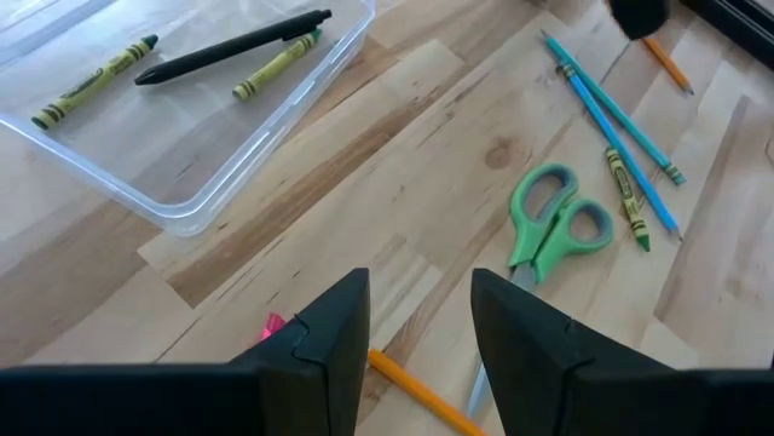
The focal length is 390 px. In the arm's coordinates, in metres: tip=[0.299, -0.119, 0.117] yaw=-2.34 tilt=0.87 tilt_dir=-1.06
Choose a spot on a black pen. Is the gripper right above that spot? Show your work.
Black pen: at (234, 47)
Where the gripper would land: (339, 352)
Gap right in the picture ≈ -0.087 m
Gap up in the picture ≈ 0.192 m
Picture right, in the arm's axes = (cos(yaw), sin(yaw)) = (cos(-2.34), sin(-2.34)) = (-0.696, -0.718)
Picture up, in the arm's axes = (-sin(yaw), cos(yaw)) = (0.718, -0.696)
Move = gap right × picture right + gap up × picture up = -0.087 × (-0.696, -0.718) + 0.192 × (0.718, -0.696) = (0.198, -0.071) m
Target = tip + move = (0.299, -0.119) + (0.198, -0.071) = (0.497, -0.190) m
Length of the move = √(0.198² + (-0.071)²) = 0.210 m
Lined up (within 0.02 m)? 0.210 ≥ 0.02, so no
